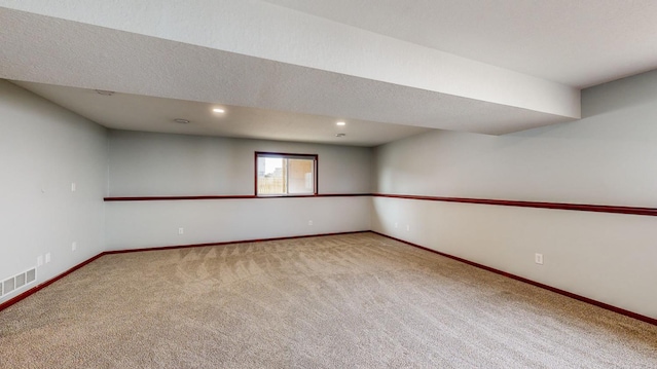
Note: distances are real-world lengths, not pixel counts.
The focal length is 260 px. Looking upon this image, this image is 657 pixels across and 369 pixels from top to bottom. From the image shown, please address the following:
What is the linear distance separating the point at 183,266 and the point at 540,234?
458 cm

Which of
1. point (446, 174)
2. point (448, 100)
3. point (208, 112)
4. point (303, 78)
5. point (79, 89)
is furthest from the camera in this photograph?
point (446, 174)

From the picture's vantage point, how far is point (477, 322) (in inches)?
84.9

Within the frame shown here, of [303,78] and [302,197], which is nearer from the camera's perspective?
[303,78]

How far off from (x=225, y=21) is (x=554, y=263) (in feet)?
12.4

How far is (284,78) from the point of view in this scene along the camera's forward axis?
5.70 ft

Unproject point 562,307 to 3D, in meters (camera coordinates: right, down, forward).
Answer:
(2.22, 1.17, 2.42)

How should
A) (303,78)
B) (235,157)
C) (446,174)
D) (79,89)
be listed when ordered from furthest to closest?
1. (235,157)
2. (446,174)
3. (79,89)
4. (303,78)

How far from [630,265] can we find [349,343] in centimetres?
262

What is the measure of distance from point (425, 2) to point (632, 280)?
9.74 ft

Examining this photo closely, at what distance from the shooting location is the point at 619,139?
240 centimetres

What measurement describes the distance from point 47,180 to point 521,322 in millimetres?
5031

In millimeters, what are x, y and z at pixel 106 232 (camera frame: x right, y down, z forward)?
(-3756, 818, 4324)

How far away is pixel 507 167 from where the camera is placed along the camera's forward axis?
3411 millimetres

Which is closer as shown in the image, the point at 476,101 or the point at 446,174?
the point at 476,101

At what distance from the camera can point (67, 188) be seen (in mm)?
3263

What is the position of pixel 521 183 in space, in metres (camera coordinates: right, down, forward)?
(2.45, -0.01, 3.24)

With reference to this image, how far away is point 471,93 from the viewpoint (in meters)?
2.11

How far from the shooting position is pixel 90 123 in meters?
3.82

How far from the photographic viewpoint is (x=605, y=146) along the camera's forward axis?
2497 mm

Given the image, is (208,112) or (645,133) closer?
(645,133)

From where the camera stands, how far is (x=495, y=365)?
1645mm

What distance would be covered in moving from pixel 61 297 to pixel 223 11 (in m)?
3.24
